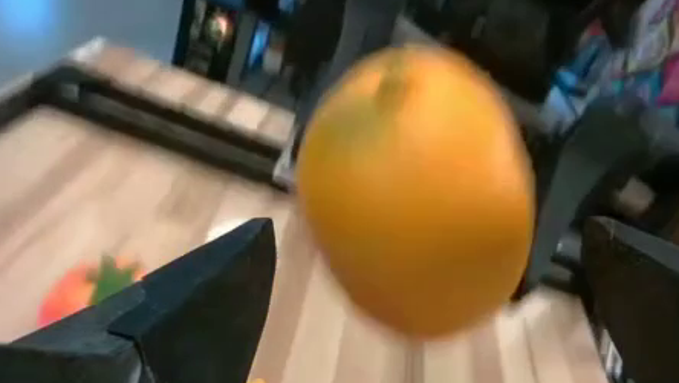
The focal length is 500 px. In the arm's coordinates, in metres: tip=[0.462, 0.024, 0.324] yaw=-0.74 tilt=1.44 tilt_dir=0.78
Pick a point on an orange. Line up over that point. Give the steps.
Orange: at (416, 189)
Spot straight below the gripper: (429, 243)
Gap right in the image ≈ -0.010 m
Gap up in the image ≈ -0.008 m, ignoring height (the point only appears above the landing spot because of the viewpoint)
Image right, in the arm's axes = (cos(yaw), sin(yaw)) = (cos(-0.74), sin(-0.74)) = (0.738, -0.674)
Image up, in the arm's axes = (-sin(yaw), cos(yaw)) = (0.674, 0.738)
Move = gap right * image right + gap up * image up = -0.010 * (0.738, -0.674) + (-0.008) * (0.674, 0.738) = (-0.013, 0.001) m
Goal = tip + move = (0.462, 0.024) + (-0.013, 0.001) = (0.449, 0.025) m
Distance to move = sqrt((-0.013)^2 + 0.001^2) = 0.013 m
Already lined up (within 0.02 m)? 0.013 < 0.02, so yes
